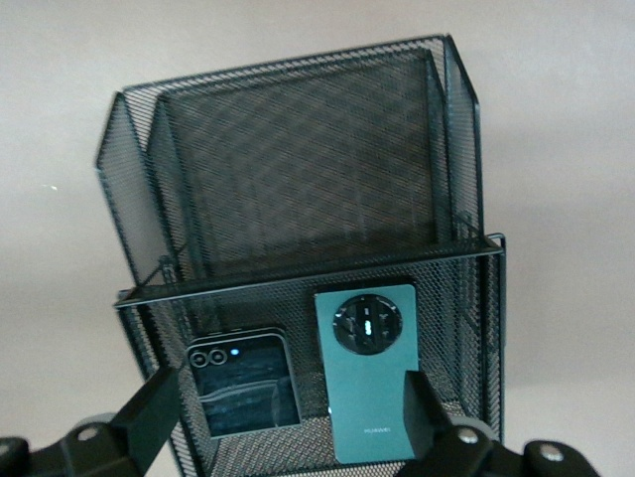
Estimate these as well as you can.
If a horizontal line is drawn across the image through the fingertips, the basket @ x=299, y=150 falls above it.
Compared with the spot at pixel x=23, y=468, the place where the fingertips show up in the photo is higher.
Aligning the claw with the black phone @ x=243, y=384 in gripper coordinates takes 44 mm left and 58 mm down.
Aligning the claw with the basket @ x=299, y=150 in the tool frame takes 7 mm left and 120 mm up.
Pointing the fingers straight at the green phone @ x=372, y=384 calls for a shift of 50 mm right and 58 mm down.
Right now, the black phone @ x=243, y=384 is 131 mm from the gripper tips.
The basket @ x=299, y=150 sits 243 mm from the gripper's fingertips.
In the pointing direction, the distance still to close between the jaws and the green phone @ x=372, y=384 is 110 mm.
